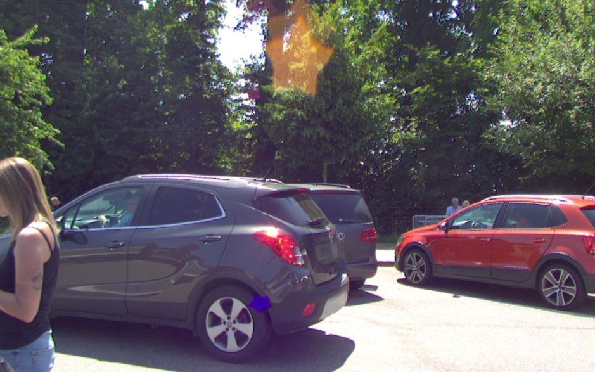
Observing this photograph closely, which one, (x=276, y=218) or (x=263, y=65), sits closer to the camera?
(x=276, y=218)

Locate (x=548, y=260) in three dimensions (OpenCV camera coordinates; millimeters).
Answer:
(3419, 989, 8886)

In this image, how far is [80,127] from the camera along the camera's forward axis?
2609cm

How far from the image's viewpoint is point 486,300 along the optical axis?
8879mm

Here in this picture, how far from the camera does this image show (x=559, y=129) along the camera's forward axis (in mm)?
18272

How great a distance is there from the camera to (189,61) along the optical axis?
86.4ft

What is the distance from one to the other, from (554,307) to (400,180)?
17.4 metres

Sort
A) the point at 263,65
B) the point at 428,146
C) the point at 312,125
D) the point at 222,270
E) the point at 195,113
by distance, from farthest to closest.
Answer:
the point at 263,65 > the point at 195,113 > the point at 428,146 > the point at 312,125 > the point at 222,270

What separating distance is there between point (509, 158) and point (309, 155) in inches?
349

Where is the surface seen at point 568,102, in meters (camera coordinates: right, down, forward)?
(7.98, -2.38, 19.32)

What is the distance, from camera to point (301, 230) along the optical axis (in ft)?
18.5

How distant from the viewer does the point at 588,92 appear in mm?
17372

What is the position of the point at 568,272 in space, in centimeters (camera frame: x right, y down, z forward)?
(351, 109, 847)

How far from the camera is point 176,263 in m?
5.76

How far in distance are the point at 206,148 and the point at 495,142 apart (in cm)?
1218

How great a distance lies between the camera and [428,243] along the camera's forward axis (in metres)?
10.3

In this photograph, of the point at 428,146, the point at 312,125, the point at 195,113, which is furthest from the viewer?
the point at 195,113

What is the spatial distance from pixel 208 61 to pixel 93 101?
511 centimetres

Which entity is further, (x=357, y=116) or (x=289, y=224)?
(x=357, y=116)

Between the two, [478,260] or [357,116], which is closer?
[478,260]

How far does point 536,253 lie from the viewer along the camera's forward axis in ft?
28.9

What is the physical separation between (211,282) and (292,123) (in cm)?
1249

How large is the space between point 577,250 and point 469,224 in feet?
6.53
